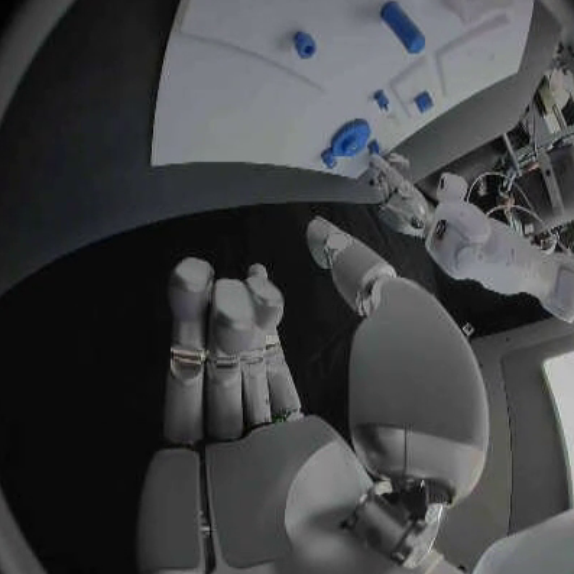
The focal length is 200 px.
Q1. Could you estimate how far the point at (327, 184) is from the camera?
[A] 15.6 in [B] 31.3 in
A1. A

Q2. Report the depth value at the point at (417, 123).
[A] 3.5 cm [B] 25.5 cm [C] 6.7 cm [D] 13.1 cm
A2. B

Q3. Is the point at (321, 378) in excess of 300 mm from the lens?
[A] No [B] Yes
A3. B

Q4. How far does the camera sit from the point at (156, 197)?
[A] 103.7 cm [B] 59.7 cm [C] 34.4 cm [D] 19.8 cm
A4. D

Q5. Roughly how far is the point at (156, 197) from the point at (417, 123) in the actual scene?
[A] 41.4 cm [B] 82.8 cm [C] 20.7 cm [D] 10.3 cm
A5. A

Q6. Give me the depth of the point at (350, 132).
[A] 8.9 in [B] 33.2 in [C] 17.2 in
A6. A

